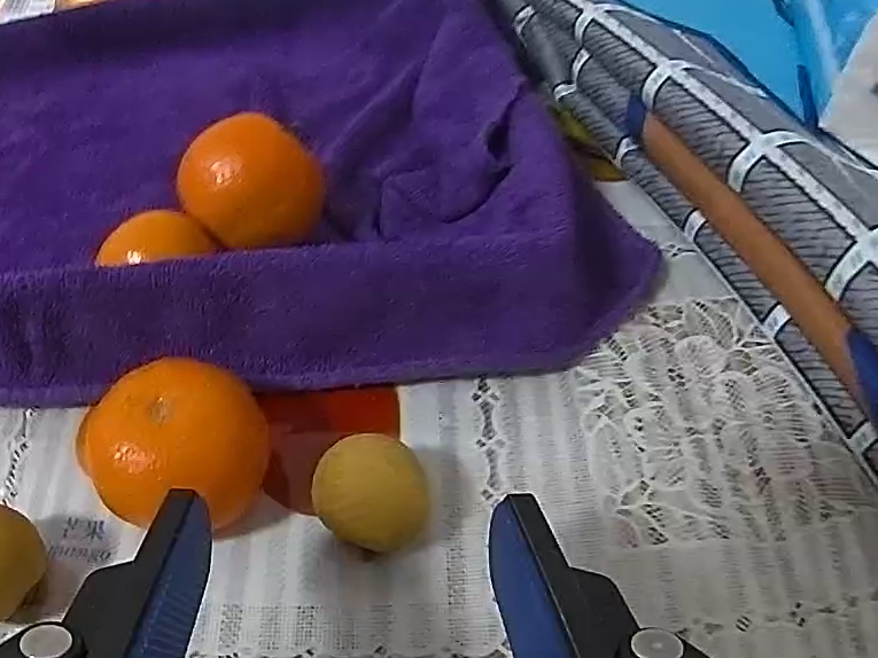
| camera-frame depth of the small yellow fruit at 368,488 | 14.1 centimeters |
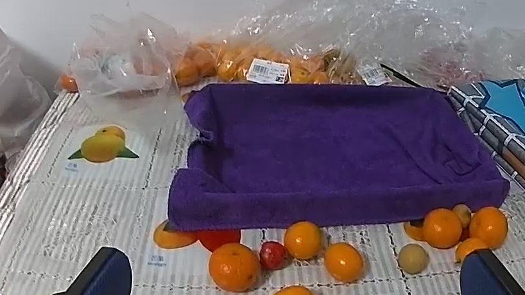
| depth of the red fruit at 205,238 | 34.8 centimeters |
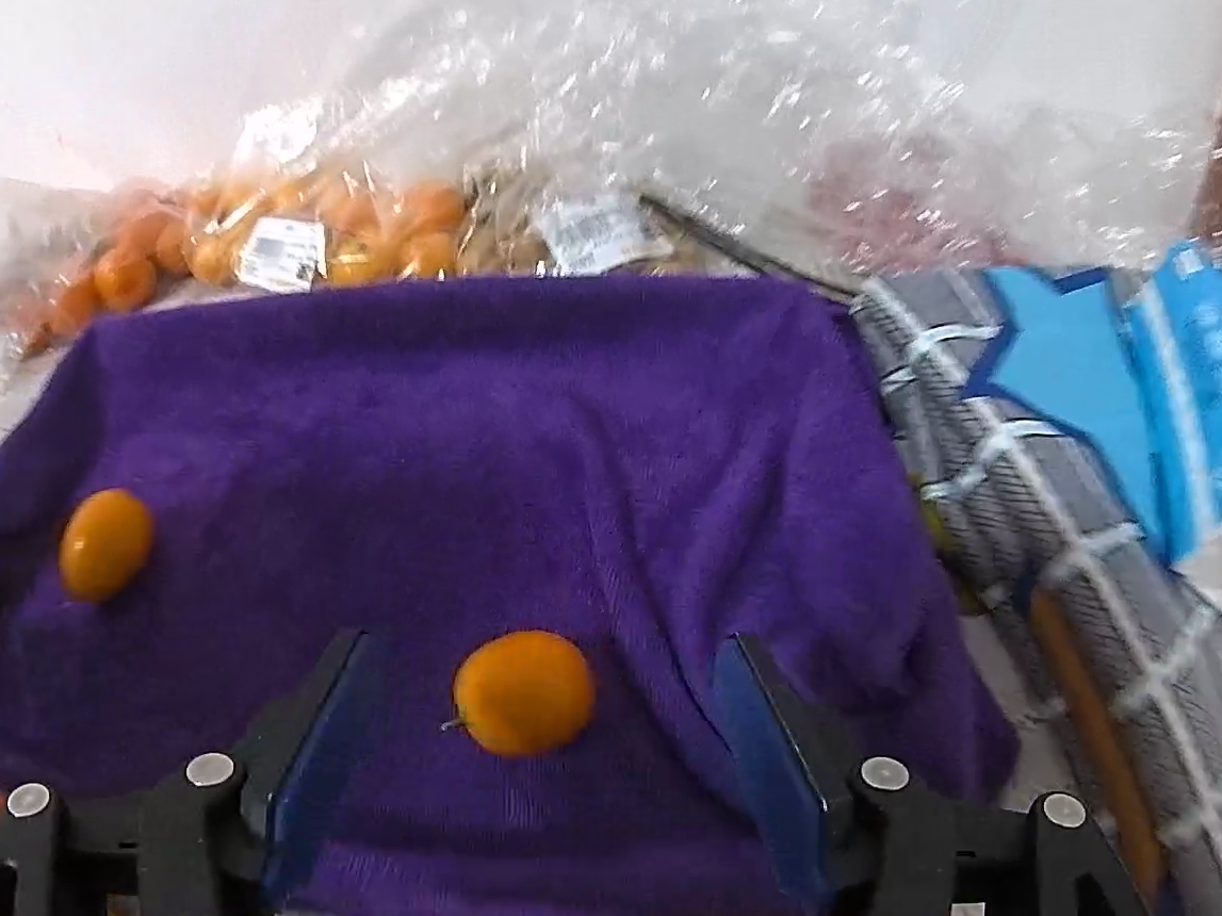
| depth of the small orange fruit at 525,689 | 15.4 centimeters |
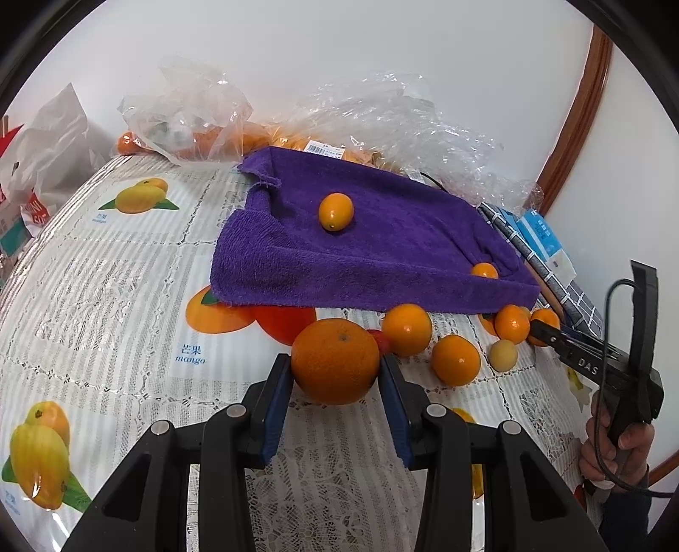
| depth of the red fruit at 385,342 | 14.9 centimeters |
